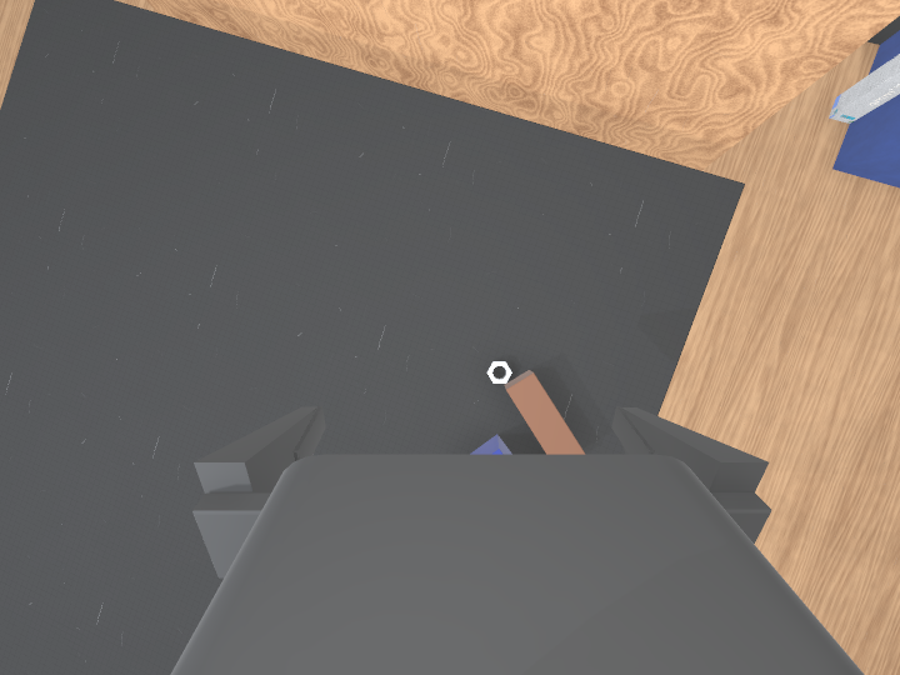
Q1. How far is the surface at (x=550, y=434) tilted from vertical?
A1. about 90 deg

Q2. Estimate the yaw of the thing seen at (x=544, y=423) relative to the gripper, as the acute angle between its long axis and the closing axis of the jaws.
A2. about 58 deg

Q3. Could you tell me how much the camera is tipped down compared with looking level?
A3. about 84 deg

